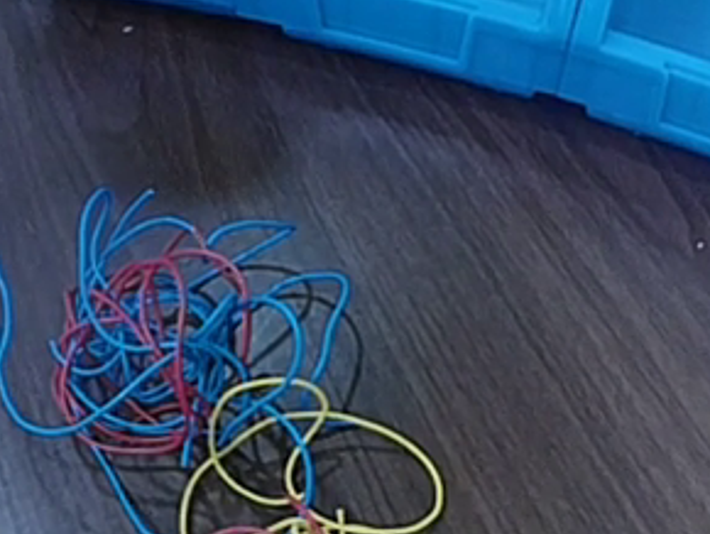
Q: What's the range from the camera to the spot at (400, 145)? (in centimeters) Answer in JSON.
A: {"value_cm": 35.5}
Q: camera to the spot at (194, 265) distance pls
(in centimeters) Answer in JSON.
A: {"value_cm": 32.1}
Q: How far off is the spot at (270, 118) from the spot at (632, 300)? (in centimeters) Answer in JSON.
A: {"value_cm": 17.5}
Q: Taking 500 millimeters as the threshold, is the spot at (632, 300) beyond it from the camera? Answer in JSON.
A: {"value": false}
